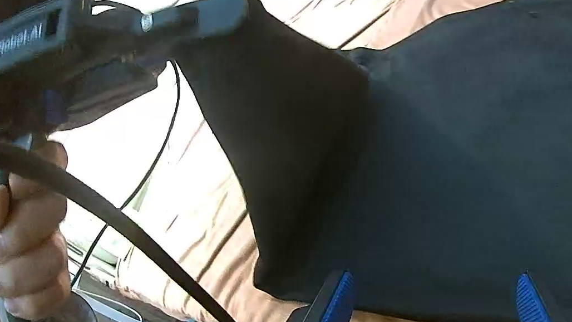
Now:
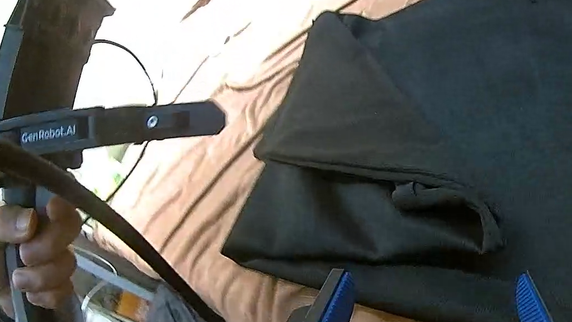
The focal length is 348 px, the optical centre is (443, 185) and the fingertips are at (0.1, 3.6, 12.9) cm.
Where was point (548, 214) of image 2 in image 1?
[569, 214]
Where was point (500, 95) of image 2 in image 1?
[512, 111]
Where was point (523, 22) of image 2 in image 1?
[526, 37]
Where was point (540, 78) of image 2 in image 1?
[548, 90]
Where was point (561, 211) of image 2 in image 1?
out of view
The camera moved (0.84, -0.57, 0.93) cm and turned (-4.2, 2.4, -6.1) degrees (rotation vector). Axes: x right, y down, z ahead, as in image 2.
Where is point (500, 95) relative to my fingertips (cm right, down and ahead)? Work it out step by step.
In image 1: (512, 111)
Lens distortion: small
With the camera's turn undone = (512, 111) rotated by (4.2, -2.4, 6.1) degrees = (507, 92)
Shift in x = 507 − 500 = 7 px, too small to triangulate
Depth by eye ≈ 22.8 cm
Right of the camera ≈ 3.9 cm
Down from the camera ≈ -6.1 cm
Offset = (right, down, depth) − fingertips = (3.9, -6.1, 22.8) − (0.1, 3.6, 12.9) = (3.8, -9.7, 9.9) cm
Would the fingertips close on that exact spot? no
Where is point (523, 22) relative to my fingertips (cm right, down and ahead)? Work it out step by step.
In image 1: (526, 37)
Lens distortion: too large to triangulate
Depth by eye ≈ 25.7 cm
Right of the camera ≈ 6.6 cm
Down from the camera ≈ -13.3 cm
Offset = (right, down, depth) − fingertips = (6.6, -13.3, 25.7) − (0.1, 3.6, 12.9) = (6.5, -16.9, 12.8) cm
Would the fingertips close on that exact spot? no
